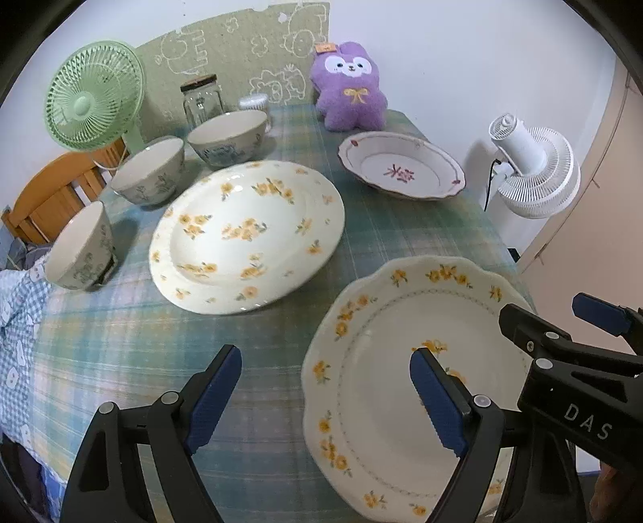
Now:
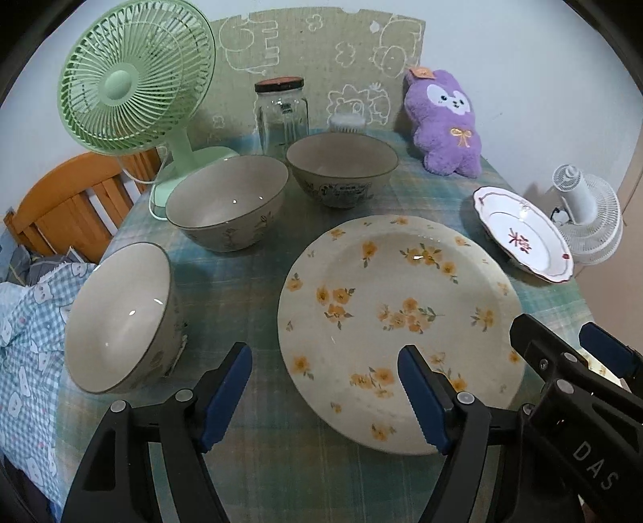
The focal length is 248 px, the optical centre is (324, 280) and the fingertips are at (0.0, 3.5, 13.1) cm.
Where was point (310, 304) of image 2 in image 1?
[173, 224]
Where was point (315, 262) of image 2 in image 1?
[186, 200]
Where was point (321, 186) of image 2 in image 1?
[203, 152]
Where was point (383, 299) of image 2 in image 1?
[229, 220]
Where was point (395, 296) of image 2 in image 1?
[239, 217]
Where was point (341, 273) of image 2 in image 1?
[203, 205]
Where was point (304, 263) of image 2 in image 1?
[179, 201]
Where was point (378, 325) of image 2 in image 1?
[220, 237]
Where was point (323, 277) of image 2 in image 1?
[189, 208]
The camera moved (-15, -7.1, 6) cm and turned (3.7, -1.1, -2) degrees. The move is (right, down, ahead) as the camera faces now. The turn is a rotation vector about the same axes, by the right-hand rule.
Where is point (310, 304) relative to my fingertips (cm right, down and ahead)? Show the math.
In image 1: (173, 224)
Lens distortion: too large to triangulate
Depth ≈ 17.8 cm
Right of the camera = (x - centre x) × depth / focal length = (310 - 324) × 17.8 / 248 = -1.0 cm
Down from the camera = (y - centre y) × depth / focal length = (304 - 280) × 17.8 / 248 = 1.7 cm
From the fingertips = (right, down, depth) - fingertips = (-1.0, 1.7, 17.8) - (0.0, 3.5, 13.1) = (-1.0, -1.8, 4.7) cm
Between the fingers? no
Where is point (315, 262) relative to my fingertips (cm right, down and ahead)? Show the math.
In image 1: (186, 200)
Lens distortion: too large to triangulate
Depth ≈ 19.9 cm
Right of the camera = (x - centre x) × depth / focal length = (315 - 324) × 19.9 / 248 = -0.7 cm
Down from the camera = (y - centre y) × depth / focal length = (262 - 280) × 19.9 / 248 = -1.4 cm
From the fingertips = (right, down, depth) - fingertips = (-0.7, -1.4, 19.9) - (0.0, 3.5, 13.1) = (-0.7, -4.9, 6.8) cm
Between the fingers? no
